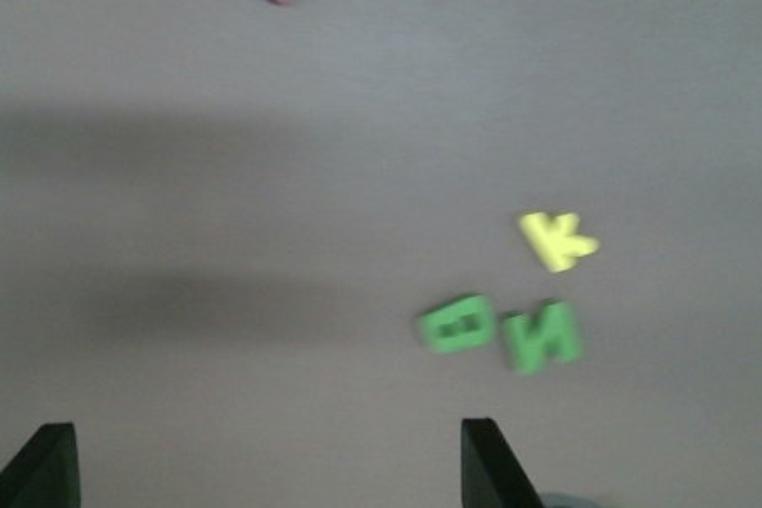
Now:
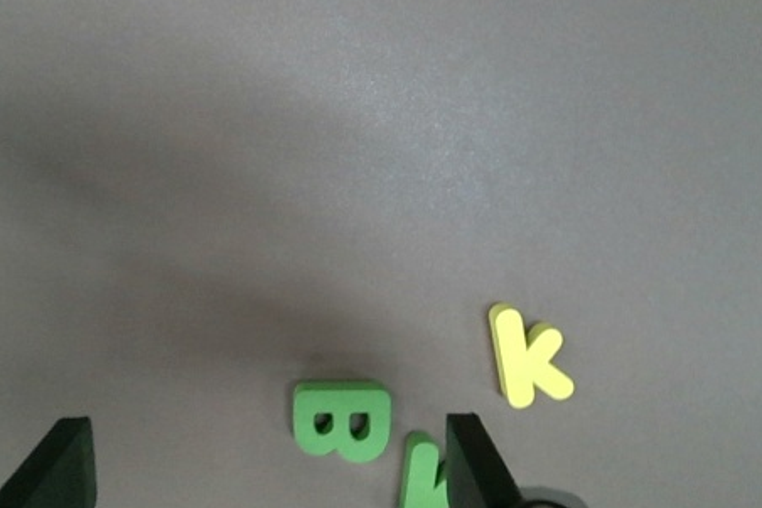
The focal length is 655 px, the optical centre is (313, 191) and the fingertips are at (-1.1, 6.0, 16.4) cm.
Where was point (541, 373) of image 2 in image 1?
[572, 243]
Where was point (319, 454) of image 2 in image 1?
[451, 351]
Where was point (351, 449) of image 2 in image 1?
[472, 338]
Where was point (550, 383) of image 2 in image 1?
[581, 247]
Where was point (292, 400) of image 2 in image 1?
[416, 326]
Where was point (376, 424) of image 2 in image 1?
[481, 317]
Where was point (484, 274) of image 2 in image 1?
[505, 199]
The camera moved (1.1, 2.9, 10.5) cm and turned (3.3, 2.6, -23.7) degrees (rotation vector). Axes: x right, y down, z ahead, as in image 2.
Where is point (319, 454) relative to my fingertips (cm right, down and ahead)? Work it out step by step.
Match in image 1: (451, 351)
Lens distortion: small
With the camera's turn undone = (451, 351) rotated by (-3.3, -2.6, 23.7) degrees = (339, 426)
Disparity in y = 426 - 454 = -28 px
Pixels from centre = 426 - 191 = 235 px
Depth = (focal length · move down - pixels from centre · move ahead) / disparity = (655 · 2.9 - 235 · 10.5) / (-28) = (1899.5 - 2467.5) / (-28) = -568 / (-28) = 20.3 cm
Right of the camera = (x - centre x) · depth / focal length = (319 - 313) · 20.3 / 655 = 0.2 cm
Down from the camera = (y - centre y) · depth / focal length = (454 - 191) · 20.3 / 655 = 8.2 cm
Offset = (right, down, depth) - fingertips = (0.2, 8.2, 20.3) - (-1.1, 6.0, 16.4) = (1.3, 2.2, 3.9) cm
Is that point where the fingertips would close? no
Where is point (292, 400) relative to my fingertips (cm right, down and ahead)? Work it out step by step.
Match in image 1: (416, 326)
Lens distortion: small, but the point shifts too little to triangulate reliably
Estimated depth ≈ 21.3 cm
Right of the camera = (x - centre x) · depth / focal length = (292 - 313) · 21.3 / 655 = -0.7 cm
Down from the camera = (y - centre y) · depth / focal length = (400 - 191) · 21.3 / 655 = 6.8 cm
Offset = (right, down, depth) - fingertips = (-0.7, 6.8, 21.3) - (-1.1, 6.0, 16.4) = (0.4, 0.8, 4.9) cm
Is that point where the fingertips would close? no
